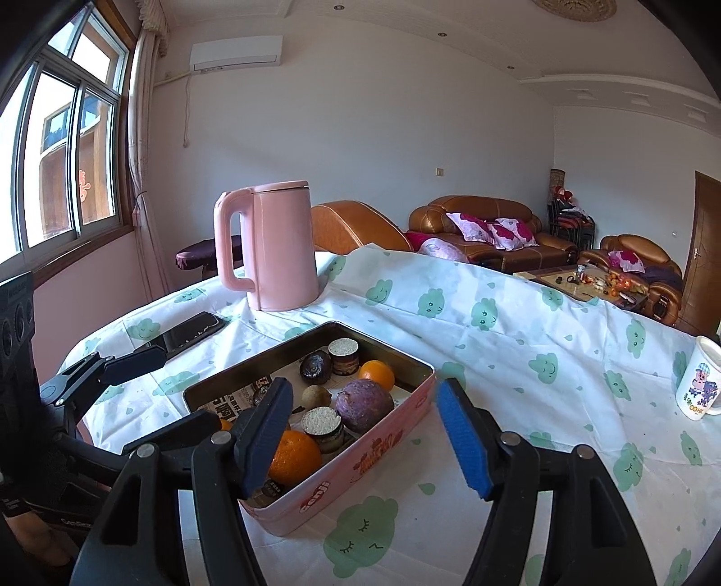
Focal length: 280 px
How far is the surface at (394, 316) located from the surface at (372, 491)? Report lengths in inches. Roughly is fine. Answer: 11 inches
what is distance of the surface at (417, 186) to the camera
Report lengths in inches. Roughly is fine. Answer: 104 inches
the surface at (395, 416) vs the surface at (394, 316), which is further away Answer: The surface at (394, 316)
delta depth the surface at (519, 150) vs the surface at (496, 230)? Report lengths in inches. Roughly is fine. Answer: 18 inches
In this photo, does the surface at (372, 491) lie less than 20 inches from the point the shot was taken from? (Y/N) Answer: Y
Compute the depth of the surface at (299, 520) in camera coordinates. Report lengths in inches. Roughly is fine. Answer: 6 inches
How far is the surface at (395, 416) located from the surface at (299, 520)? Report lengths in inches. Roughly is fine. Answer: 4 inches
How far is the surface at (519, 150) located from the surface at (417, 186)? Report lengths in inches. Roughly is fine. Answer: 75 inches
